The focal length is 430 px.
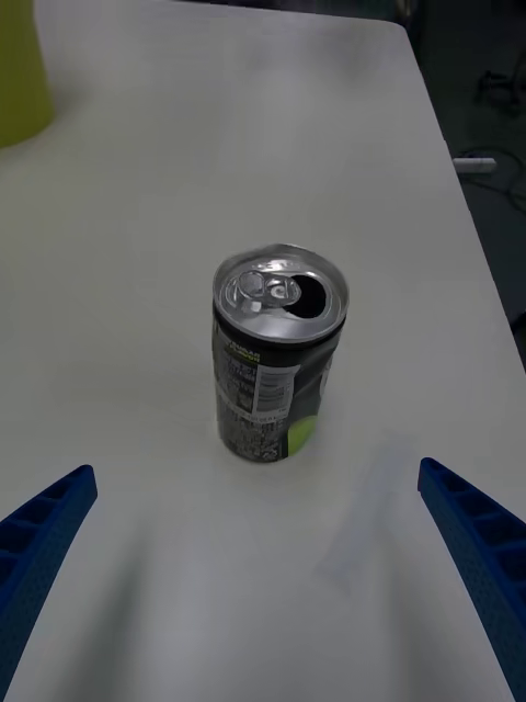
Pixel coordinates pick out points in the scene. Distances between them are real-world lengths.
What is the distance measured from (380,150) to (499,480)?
358mm

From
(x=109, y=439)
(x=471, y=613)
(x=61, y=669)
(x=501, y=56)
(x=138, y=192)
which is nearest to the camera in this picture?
(x=61, y=669)

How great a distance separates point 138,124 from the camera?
458 mm

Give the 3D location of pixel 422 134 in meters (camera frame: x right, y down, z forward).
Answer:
(0.180, -0.245, 0.478)

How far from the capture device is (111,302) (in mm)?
295

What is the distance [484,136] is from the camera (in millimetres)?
2278

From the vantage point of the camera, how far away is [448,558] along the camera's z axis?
20.3 centimetres

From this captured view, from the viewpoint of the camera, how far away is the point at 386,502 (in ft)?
0.717

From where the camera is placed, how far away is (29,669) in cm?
16.8

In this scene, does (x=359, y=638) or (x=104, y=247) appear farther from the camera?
(x=104, y=247)

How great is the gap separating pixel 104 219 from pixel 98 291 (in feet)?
0.277

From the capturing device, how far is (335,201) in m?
0.387

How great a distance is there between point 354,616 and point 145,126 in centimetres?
47.6

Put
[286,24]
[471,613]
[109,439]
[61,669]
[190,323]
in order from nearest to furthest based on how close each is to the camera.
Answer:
[61,669], [471,613], [109,439], [190,323], [286,24]

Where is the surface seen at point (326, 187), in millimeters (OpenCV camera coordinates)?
(60, -156, 402)

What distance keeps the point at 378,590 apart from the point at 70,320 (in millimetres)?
237

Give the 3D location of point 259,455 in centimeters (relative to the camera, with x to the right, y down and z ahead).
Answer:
(-0.1, 5.2, 22.0)

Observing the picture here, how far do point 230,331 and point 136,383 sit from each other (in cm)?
12.0

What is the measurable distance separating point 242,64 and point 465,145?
6.803 ft

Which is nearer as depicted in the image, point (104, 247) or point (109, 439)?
point (109, 439)

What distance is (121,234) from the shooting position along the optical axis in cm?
34.2

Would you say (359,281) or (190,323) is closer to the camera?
(190,323)

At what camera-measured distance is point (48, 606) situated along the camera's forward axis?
182 mm
